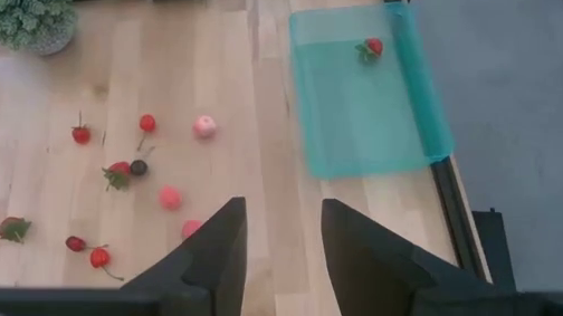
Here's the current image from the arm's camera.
**Which direction, left or right as seen by the camera, moves the red strawberry @ (116, 173) horizontally farther from the round pink fruit @ (203, 127)?**
left

**Compared with the left side of the image, does the right side show more or less of the red strawberry @ (116, 173)?**
less

